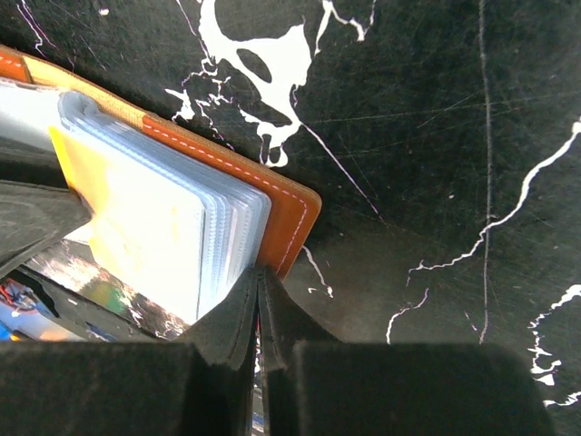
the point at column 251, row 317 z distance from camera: 94 millimeters.
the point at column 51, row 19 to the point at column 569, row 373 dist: 182 millimeters.
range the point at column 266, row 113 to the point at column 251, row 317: 50 millimeters.
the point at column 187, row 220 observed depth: 119 millimeters.
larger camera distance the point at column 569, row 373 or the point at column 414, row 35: The point at column 569, row 373.
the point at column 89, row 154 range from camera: 119 millimeters.
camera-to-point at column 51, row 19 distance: 105 millimeters.
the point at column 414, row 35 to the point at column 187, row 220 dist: 79 millimeters.
